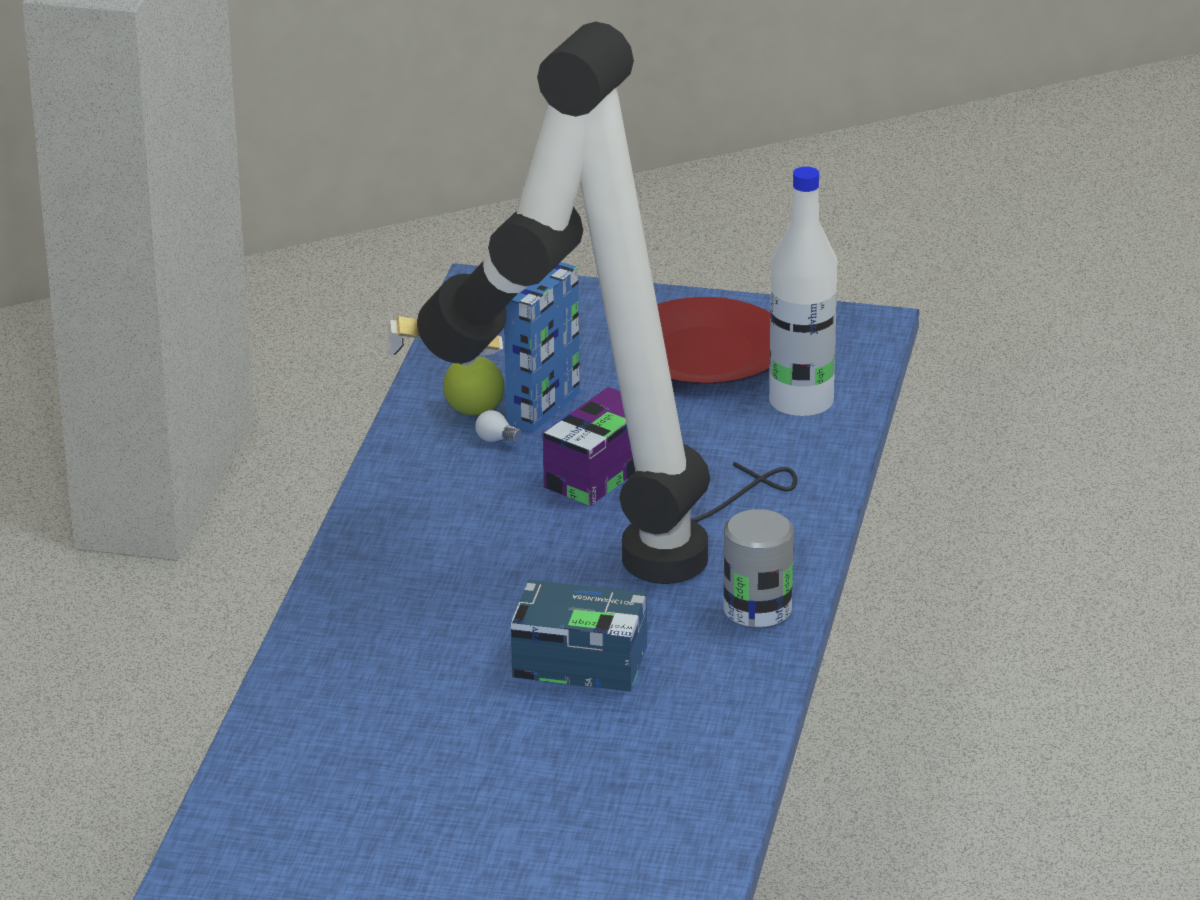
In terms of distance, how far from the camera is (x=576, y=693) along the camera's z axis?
4148 millimetres

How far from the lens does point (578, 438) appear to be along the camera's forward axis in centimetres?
443.9

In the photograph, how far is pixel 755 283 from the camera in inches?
266.47

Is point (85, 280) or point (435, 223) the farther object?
point (435, 223)

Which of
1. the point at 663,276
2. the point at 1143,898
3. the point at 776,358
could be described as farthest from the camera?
the point at 663,276

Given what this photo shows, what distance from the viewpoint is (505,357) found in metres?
4.56

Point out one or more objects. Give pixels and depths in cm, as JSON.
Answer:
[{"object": "box", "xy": [589, 450], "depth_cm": 441.8}, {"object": "can", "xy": [758, 568], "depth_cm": 420.2}]

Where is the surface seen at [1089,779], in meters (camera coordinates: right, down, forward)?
(0.689, 0.464, 5.560)

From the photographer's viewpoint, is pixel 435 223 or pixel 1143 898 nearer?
pixel 1143 898

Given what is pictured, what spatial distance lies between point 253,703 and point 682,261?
2.81m

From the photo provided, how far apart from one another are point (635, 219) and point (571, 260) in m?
2.70

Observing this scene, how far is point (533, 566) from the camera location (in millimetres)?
4353

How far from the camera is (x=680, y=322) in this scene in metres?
4.79

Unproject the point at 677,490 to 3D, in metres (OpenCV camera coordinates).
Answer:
(0.084, 0.044, 4.264)

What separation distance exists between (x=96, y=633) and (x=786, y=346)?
167.8 cm

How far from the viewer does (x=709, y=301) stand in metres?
4.81

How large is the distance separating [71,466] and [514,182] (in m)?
1.31

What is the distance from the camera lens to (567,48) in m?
4.04
